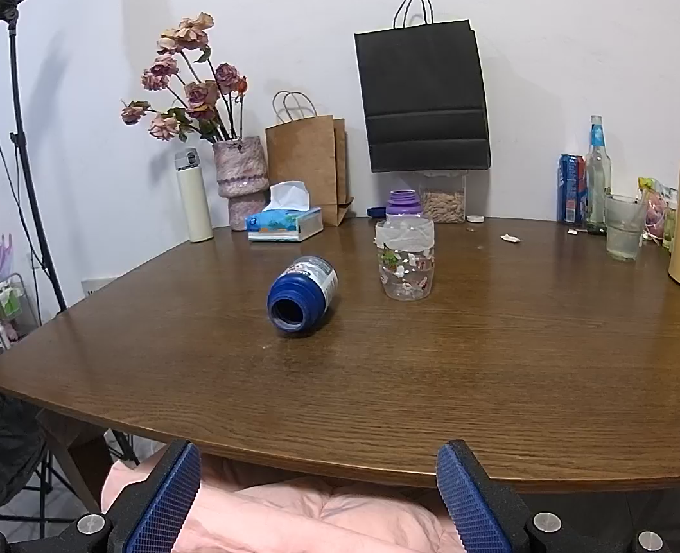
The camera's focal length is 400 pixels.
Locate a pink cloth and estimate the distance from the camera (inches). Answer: (x=325, y=551), 8.0 inches
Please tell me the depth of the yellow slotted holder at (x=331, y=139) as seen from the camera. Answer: yellow slotted holder not found
